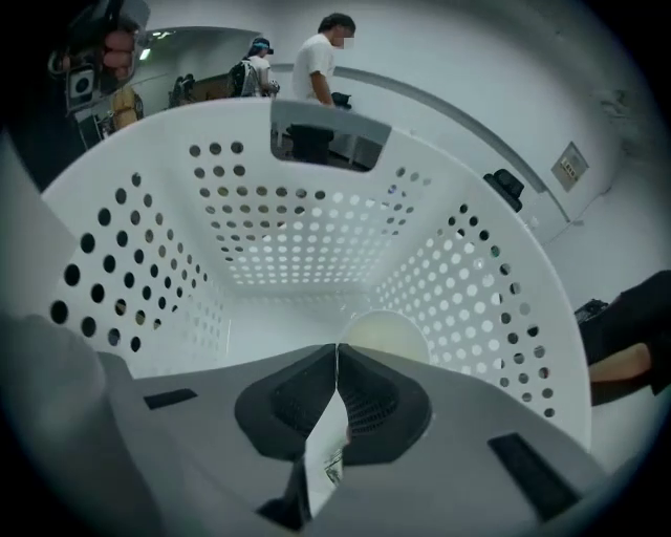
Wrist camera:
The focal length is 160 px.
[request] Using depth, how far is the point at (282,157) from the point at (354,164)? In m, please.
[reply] 1.21
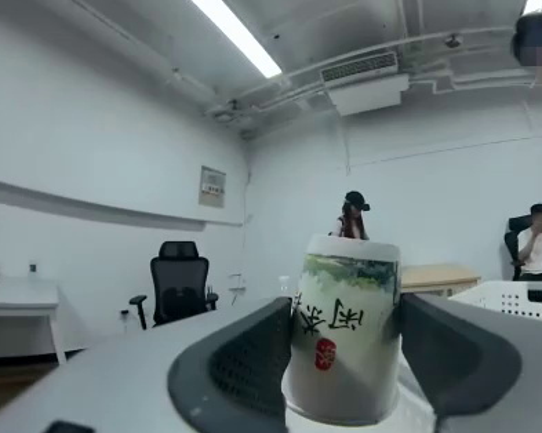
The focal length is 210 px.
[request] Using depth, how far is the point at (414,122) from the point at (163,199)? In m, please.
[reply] 3.30
